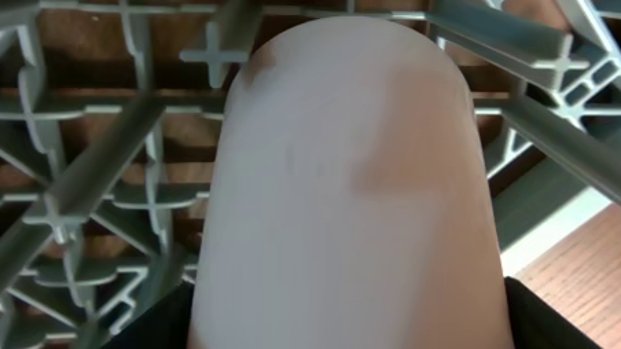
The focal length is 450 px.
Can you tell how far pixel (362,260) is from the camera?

approximately 7.2 cm

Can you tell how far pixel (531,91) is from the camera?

approximately 18.5 cm

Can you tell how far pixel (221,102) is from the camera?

approximately 18.3 cm

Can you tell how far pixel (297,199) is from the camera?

approximately 7.8 cm

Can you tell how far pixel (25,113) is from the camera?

approximately 16.2 cm

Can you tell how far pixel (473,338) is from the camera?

approximately 7.2 cm

